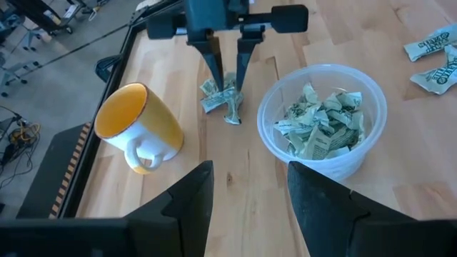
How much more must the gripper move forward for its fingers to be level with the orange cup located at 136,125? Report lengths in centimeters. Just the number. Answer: 15.9
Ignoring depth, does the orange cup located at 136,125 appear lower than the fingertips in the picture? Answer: no
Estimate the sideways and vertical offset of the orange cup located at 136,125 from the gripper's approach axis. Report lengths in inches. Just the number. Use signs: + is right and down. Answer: -4.8, 1.2
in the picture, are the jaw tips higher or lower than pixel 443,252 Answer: higher
